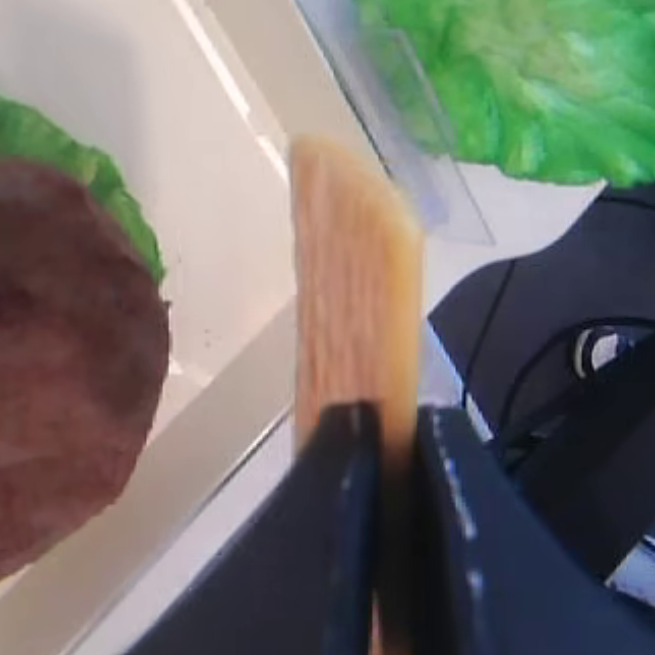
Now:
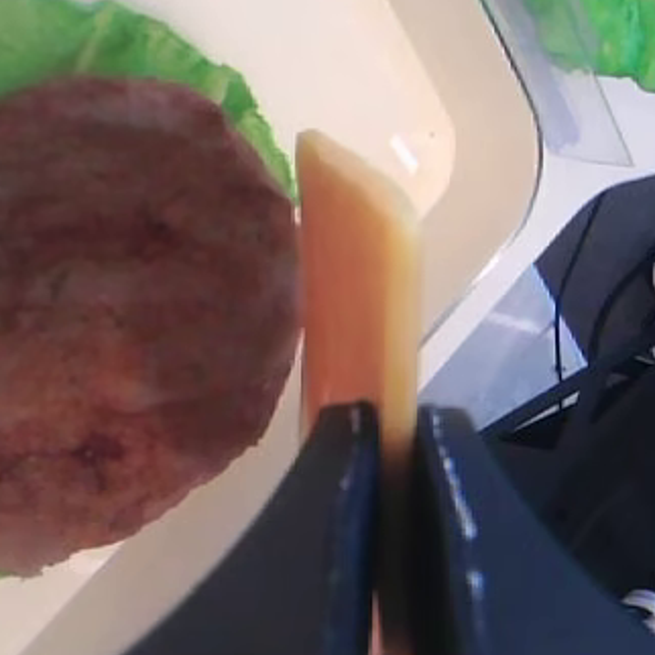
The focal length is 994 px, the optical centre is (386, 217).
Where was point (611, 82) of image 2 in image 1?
[474, 168]
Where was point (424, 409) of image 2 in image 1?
on the gripper
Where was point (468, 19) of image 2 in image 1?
[334, 109]
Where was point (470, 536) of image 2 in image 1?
on the gripper
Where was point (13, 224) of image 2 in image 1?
out of view
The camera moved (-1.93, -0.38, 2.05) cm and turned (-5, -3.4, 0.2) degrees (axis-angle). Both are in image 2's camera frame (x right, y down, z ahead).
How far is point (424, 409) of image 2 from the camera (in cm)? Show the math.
Match in image 1: it moves with the camera, so can't triangulate
Depth ~ 11.5 cm
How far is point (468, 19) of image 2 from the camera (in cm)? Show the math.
Match in image 1: (334, 109)
Lens distortion: small
Corrected for the turn = (334, 109) rotated by (5, 3.4, -0.2) degrees = (392, 20)
Shift in x = 392 - 468 = -76 px
Pixels from centre = 392 - 386 = 6 px
Depth = (focal length * move right - pixels from centre * move ahead) / shift = (994 * (-1.93) - 6 * 2.05) / (-76) = (-1918.42 - 12.3) / (-76) = -1930.72 / (-76) = 25.4 cm
